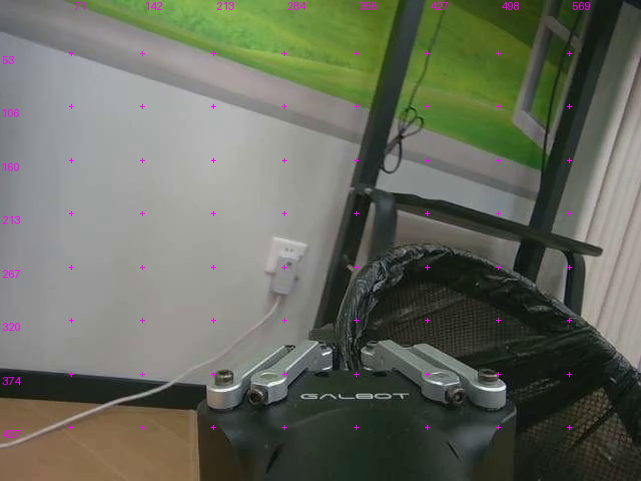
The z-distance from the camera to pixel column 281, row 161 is 87.7 centimetres.
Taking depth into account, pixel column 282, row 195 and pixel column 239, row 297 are 25.0 centimetres apart.
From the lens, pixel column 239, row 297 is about 90.0 centimetres away.
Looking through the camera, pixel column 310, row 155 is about 89.4 centimetres away.
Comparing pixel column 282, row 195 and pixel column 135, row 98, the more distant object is pixel column 282, row 195.
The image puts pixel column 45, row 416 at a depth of 75.8 centimetres.
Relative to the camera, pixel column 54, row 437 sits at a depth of 71.2 centimetres.
